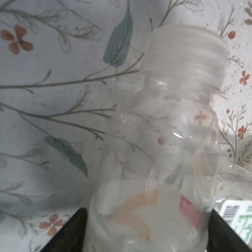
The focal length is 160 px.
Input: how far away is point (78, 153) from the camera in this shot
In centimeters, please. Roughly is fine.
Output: 10 centimeters.
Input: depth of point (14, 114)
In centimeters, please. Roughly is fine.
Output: 9 centimeters.
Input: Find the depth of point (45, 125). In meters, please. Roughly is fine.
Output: 0.10 meters.
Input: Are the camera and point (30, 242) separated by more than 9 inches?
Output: No.
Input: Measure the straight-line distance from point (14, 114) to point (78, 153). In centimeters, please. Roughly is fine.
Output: 4 centimeters.
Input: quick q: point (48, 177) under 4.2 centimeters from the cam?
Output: No.
